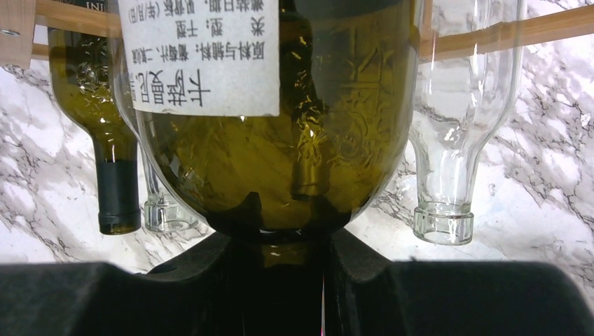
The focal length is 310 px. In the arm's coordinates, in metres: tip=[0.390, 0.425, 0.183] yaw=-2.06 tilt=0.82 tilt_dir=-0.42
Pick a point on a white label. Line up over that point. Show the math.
White label: at (201, 43)
Where the gripper would land: (287, 208)
Offset right in the image ≈ -0.009 m
Offset up in the image ≈ 0.052 m
Image right, in the arm's axes = (cos(yaw), sin(yaw)) = (cos(-2.06), sin(-2.06)) = (-0.470, -0.883)
Image up, in the arm's axes = (-sin(yaw), cos(yaw)) = (0.883, -0.470)
Move = offset right × image right + offset up × image up = -0.009 × (-0.470, -0.883) + 0.052 × (0.883, -0.470) = (0.050, -0.016) m
Goal = tip + move = (0.390, 0.425) + (0.050, -0.016) = (0.440, 0.409) m
Length of the move = √(0.050² + (-0.016)²) = 0.052 m
Lined up already (within 0.02 m)? 0.052 ≥ 0.02, so no
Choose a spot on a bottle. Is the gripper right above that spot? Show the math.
Bottle: at (77, 49)
Where the gripper would land: (287, 208)
Offset right in the image ≈ -0.150 m
Offset up in the image ≈ 0.099 m
Image right, in the arm's axes = (cos(yaw), sin(yaw)) = (cos(-2.06), sin(-2.06)) = (-0.470, -0.883)
Image up, in the arm's axes = (-sin(yaw), cos(yaw)) = (0.883, -0.470)
Move = offset right × image right + offset up × image up = -0.150 × (-0.470, -0.883) + 0.099 × (0.883, -0.470) = (0.158, 0.086) m
Goal = tip + move = (0.390, 0.425) + (0.158, 0.086) = (0.548, 0.511) m
Length of the move = √(0.158² + 0.086²) = 0.180 m
Lined up (within 0.02 m)? 0.180 ≥ 0.02, so no
